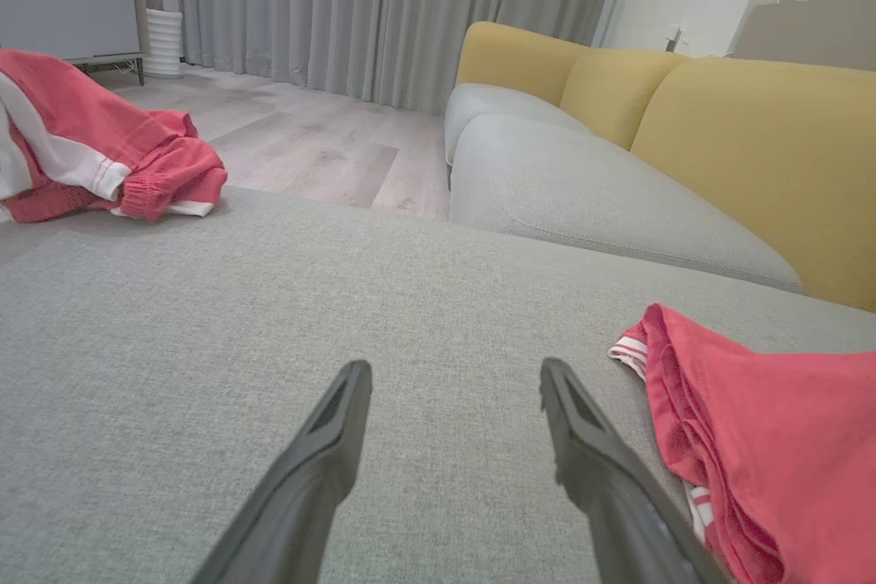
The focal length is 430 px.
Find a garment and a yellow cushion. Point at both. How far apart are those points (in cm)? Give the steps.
Garment: pixel (81, 151), depth ~ 29.8 cm
Yellow cushion: pixel (616, 76), depth ~ 178.0 cm
Offset across the image ~ 135.3 cm
Depth offset = 178.0 - 29.8 = 148.2 cm
Distance = sqrt(offset across the image**2 + depth offset**2) = sqrt(135.3**2 + 148.2**2) = 200.7 cm
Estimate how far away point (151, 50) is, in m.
2.389
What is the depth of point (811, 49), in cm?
122.1
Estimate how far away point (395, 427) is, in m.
0.205
